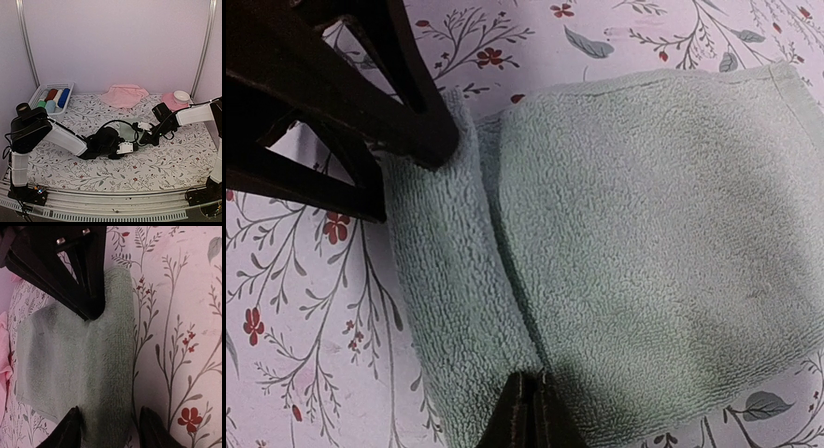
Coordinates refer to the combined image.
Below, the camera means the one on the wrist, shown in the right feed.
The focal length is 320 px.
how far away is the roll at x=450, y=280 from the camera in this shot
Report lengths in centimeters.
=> 9.8
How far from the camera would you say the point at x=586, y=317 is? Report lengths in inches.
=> 3.8
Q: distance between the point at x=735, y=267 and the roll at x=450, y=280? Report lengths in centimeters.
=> 9.8
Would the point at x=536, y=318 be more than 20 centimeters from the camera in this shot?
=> no
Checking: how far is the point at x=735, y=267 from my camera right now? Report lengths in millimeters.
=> 96
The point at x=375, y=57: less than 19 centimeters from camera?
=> yes
